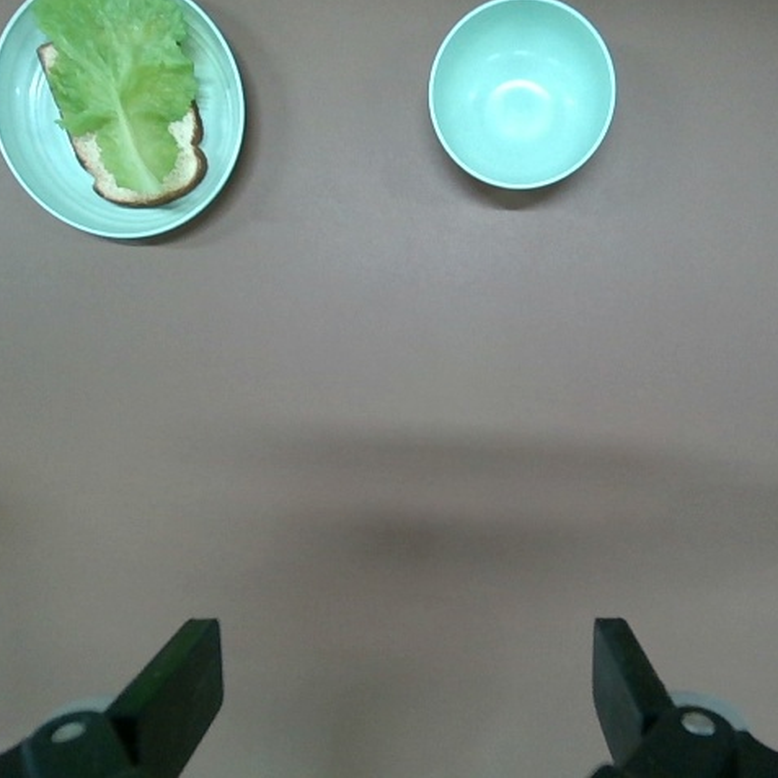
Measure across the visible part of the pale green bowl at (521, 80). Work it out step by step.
Real span ~ 13.5 cm
Edges: (429, 92), (615, 92)
Apparent span = 615 - 429 = 186 px
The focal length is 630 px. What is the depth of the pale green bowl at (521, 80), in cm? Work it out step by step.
Distance from the camera = focal length * real span / apparent span = 630 * 13.5 / 186 = 45.7 cm
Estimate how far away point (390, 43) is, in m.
0.503
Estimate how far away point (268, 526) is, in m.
0.565
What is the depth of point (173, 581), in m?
0.575
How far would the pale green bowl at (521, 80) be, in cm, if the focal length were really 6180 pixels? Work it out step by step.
Distance from the camera = focal length * real span / apparent span = 6180 * 13.5 / 186 = 448.5 cm
